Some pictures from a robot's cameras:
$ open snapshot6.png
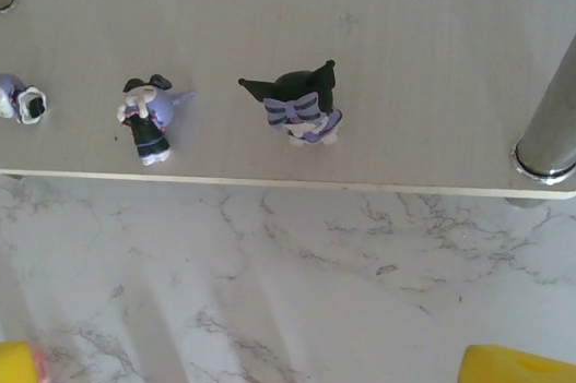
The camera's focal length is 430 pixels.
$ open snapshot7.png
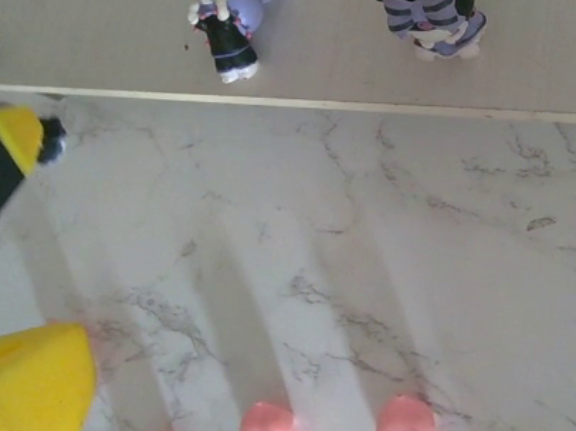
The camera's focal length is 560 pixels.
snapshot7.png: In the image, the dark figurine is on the right.
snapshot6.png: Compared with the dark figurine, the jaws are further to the right in the image.
